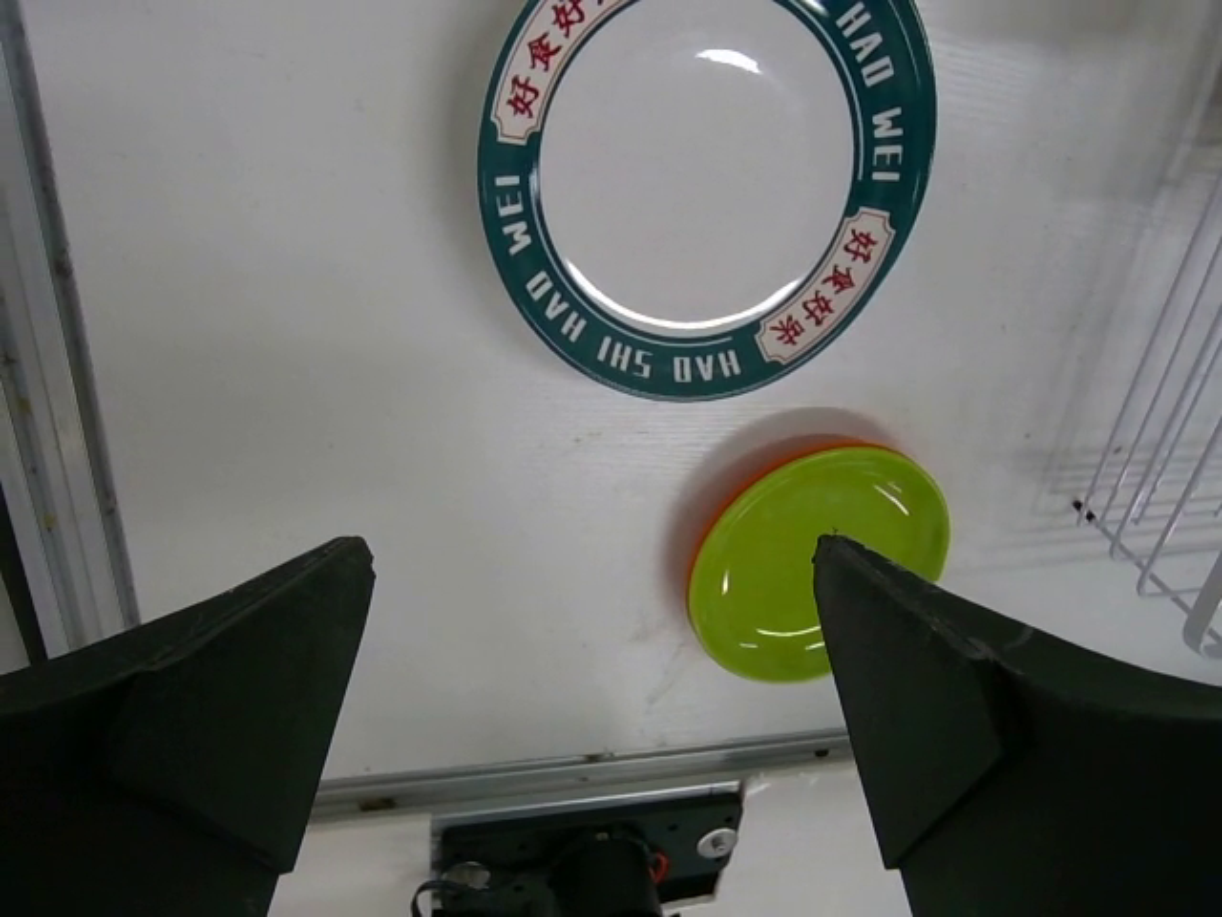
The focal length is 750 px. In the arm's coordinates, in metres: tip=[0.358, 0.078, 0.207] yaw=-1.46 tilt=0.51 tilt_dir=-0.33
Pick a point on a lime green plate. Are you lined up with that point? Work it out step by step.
Lime green plate: at (753, 610)
Where the gripper would land: (499, 323)
Gap right in the picture ≈ 0.128 m
Gap up in the picture ≈ -0.170 m
Picture right, in the arm's axes = (cos(yaw), sin(yaw)) = (cos(-1.46), sin(-1.46)) = (0.111, -0.994)
Picture up, in the arm's axes = (-sin(yaw), cos(yaw)) = (0.994, 0.111)
Move = gap right × picture right + gap up × picture up = 0.128 × (0.111, -0.994) + (-0.170) × (0.994, 0.111) = (-0.155, -0.146) m
New position = tip + move = (0.358, 0.078) + (-0.155, -0.146) = (0.203, -0.068) m
Distance to move = √((-0.155)² + (-0.146)²) = 0.213 m
Lined up (within 0.02 m)? 0.213 ≥ 0.02, so no
